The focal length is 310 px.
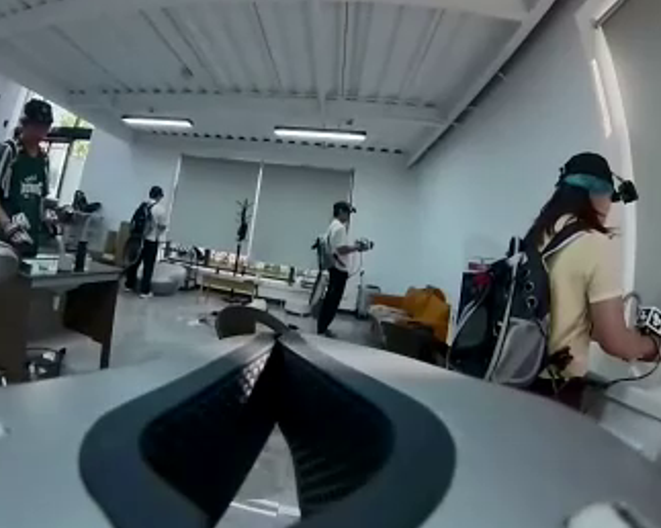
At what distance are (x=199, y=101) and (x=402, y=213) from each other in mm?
3285

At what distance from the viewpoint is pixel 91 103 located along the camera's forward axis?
10.602 feet

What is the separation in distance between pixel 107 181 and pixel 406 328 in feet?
16.16

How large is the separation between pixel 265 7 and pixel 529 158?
92.04 inches

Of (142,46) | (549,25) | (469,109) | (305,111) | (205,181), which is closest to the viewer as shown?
(549,25)

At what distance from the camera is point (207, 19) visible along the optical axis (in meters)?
1.94

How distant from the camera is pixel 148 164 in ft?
13.73

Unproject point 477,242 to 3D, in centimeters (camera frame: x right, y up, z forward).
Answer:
(140.4, 16.2, 290.8)

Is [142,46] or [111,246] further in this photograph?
[111,246]

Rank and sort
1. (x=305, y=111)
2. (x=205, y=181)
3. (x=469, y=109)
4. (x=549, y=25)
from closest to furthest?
(x=549, y=25) → (x=469, y=109) → (x=305, y=111) → (x=205, y=181)

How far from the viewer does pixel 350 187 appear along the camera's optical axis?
14.829ft

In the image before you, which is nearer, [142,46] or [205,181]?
[142,46]

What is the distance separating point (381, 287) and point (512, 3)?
394.3cm

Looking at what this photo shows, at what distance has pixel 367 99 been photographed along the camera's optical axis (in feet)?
10.93

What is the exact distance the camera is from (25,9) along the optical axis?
139.7 cm

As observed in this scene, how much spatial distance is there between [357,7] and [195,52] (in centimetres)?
173.8

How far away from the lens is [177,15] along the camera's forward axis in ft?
6.06

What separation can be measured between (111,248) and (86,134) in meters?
1.98

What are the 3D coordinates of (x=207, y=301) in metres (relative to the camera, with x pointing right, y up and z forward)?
(-1.793, -0.613, 4.455)

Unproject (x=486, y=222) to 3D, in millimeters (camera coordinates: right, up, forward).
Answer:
(1433, 335, 2762)

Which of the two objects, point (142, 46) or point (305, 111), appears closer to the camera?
point (142, 46)

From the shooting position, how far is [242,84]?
3142 mm

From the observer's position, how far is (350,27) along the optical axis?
205.4cm
